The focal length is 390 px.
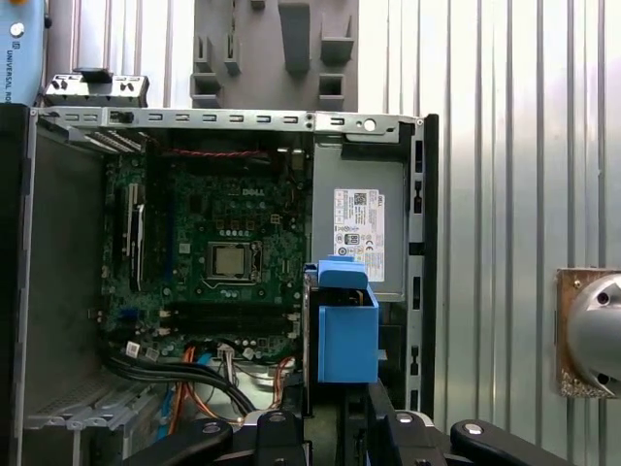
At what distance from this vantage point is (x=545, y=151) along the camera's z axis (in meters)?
0.486

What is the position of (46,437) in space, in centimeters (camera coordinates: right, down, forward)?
(-22.1, 16.6, 31.6)

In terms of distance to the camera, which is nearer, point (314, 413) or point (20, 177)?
point (314, 413)

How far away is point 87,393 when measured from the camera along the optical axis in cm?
38.3

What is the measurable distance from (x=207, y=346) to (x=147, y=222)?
15.5 centimetres

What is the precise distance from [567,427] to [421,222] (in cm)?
37.7

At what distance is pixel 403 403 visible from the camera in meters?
0.313

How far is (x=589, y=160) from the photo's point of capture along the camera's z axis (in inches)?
19.14

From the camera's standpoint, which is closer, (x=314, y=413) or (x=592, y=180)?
(x=314, y=413)

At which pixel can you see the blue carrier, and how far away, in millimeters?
(347, 330), 125 millimeters

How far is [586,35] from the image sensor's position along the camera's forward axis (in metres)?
0.492

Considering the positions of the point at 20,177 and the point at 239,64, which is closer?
the point at 20,177

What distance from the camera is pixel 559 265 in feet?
1.578

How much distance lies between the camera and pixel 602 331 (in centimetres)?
42.4

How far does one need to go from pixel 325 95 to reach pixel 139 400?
1.245 ft

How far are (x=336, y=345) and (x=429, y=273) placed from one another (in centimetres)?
20.3

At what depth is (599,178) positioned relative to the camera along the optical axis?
485mm

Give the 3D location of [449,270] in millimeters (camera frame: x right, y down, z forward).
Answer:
(174, 41, 480)
